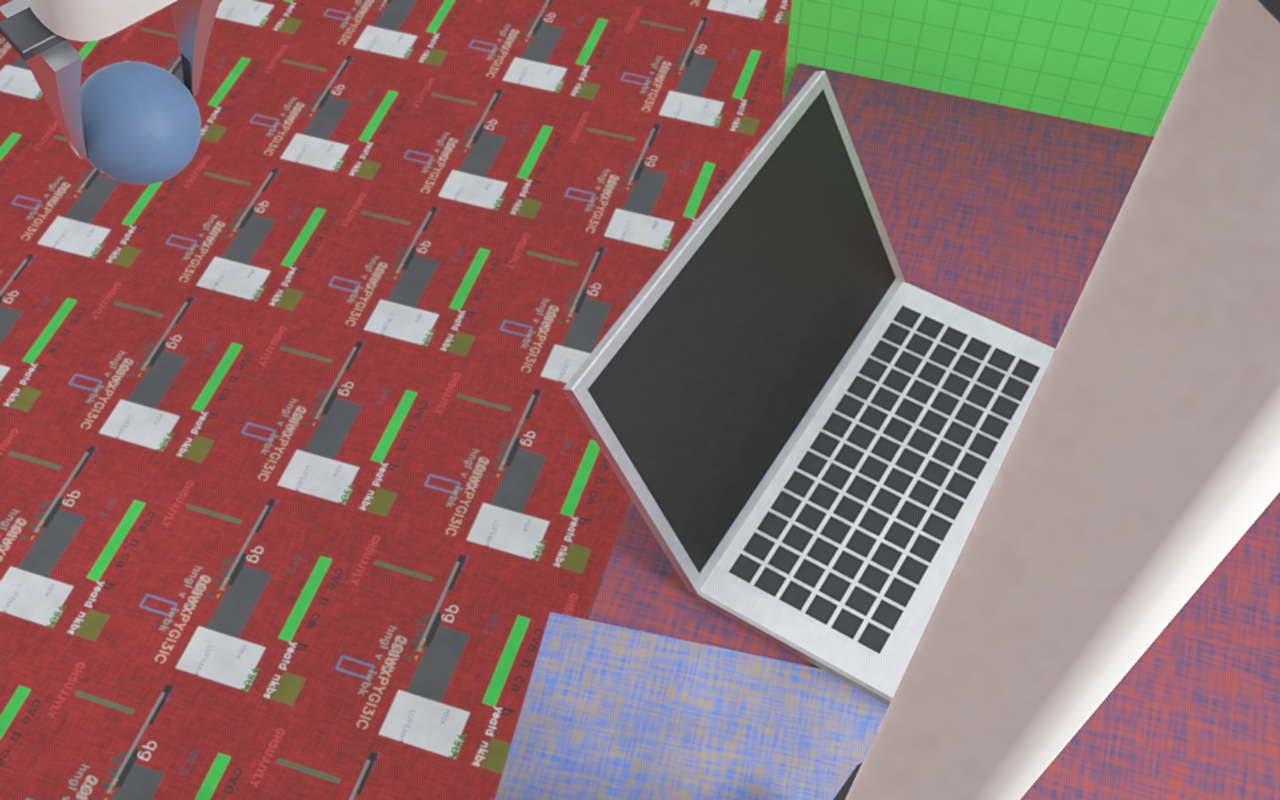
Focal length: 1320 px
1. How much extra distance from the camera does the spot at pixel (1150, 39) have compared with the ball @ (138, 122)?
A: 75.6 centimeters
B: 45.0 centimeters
B: 45.0 centimeters
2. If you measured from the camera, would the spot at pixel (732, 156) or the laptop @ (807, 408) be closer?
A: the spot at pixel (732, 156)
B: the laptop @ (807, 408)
B: the laptop @ (807, 408)
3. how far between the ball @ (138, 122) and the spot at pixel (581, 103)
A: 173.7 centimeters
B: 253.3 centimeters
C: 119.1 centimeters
A: 173.7 centimeters
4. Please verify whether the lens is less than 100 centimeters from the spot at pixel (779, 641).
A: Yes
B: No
A: Yes
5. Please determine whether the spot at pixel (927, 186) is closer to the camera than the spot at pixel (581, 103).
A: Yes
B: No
A: Yes
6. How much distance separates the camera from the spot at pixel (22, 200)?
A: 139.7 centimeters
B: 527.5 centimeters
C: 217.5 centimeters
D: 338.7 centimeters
C: 217.5 centimeters
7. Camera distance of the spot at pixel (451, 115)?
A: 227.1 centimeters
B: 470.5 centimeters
A: 227.1 centimeters
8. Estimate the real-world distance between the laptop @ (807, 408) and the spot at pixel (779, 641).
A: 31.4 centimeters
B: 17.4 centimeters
B: 17.4 centimeters
